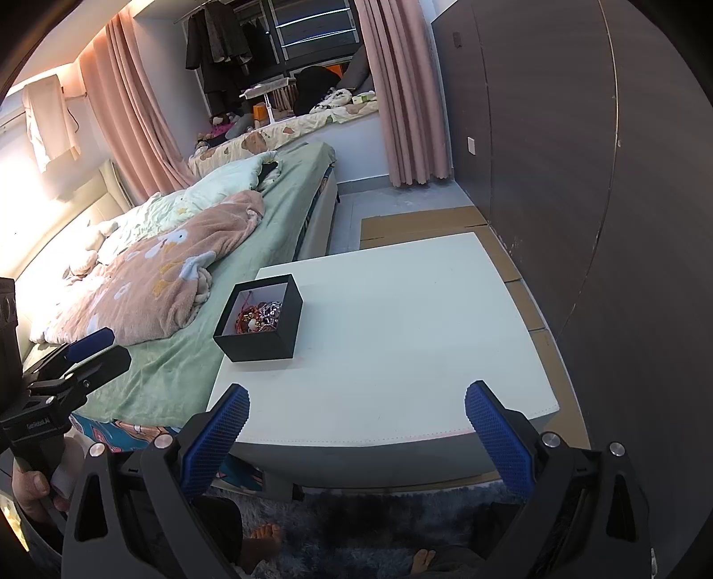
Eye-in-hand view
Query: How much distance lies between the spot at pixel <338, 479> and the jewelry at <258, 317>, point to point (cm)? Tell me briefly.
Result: Somewhere around 32.6 centimetres.
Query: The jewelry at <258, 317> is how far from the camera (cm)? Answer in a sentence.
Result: The depth is 40.7 centimetres.
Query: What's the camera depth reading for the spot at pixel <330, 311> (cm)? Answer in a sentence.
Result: The depth is 42.7 centimetres.
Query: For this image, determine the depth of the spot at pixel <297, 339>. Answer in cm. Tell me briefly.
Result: Looks like 39.9 centimetres.
